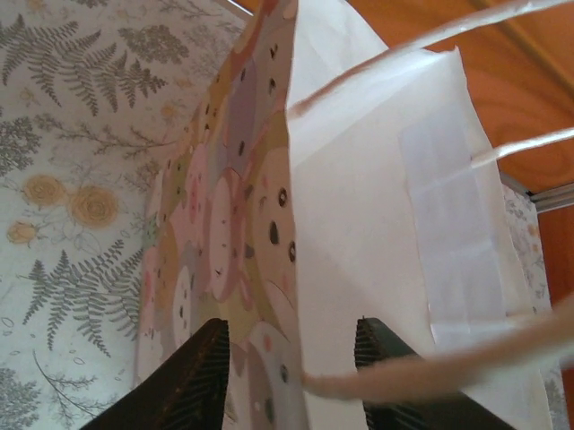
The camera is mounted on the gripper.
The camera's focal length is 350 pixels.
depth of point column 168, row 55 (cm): 39.8
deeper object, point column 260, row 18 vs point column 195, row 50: point column 195, row 50
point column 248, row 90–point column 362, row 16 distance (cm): 45.0
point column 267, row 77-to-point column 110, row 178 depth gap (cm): 20.9
